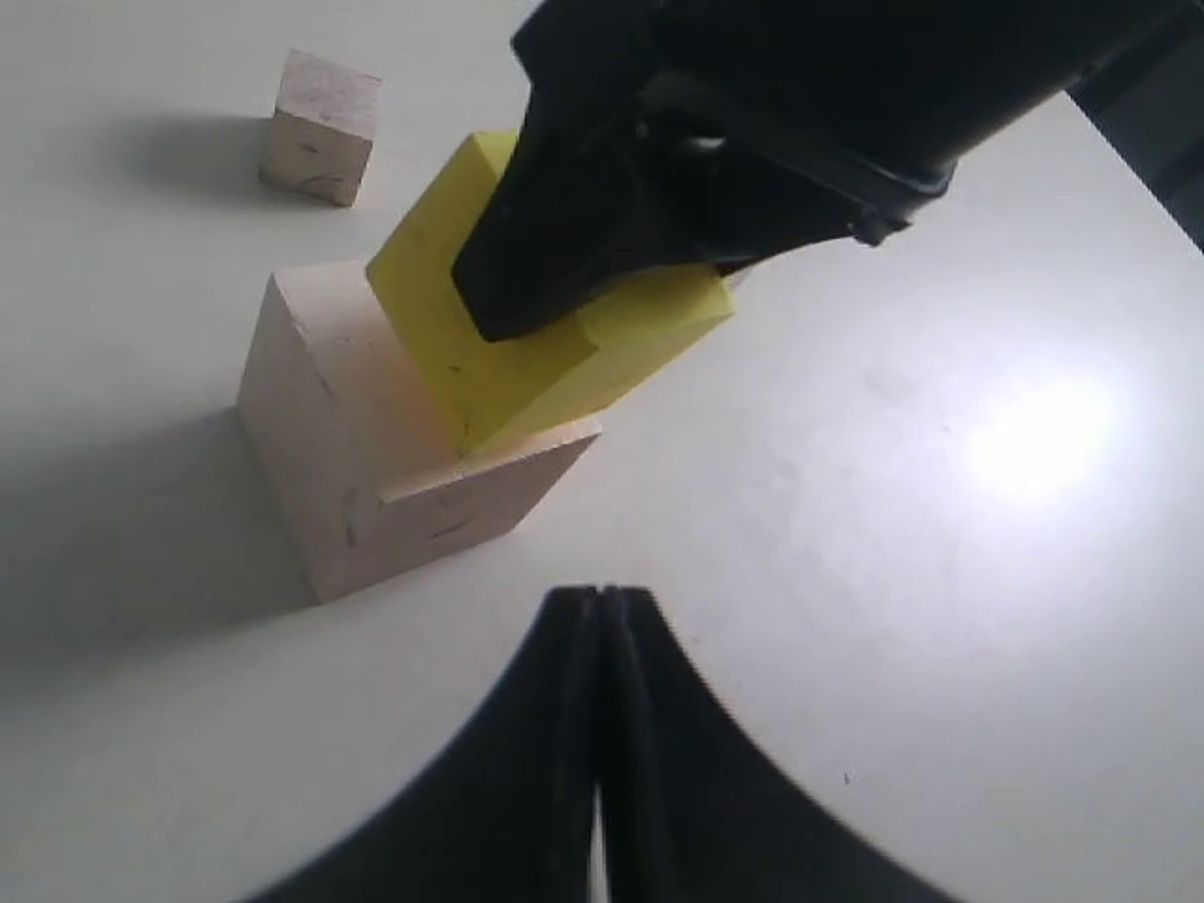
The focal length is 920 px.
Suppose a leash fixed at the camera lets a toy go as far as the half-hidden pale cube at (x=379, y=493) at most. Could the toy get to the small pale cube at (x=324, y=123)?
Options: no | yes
no
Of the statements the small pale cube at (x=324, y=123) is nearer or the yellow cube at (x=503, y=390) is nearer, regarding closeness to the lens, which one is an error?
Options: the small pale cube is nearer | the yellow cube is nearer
the small pale cube is nearer
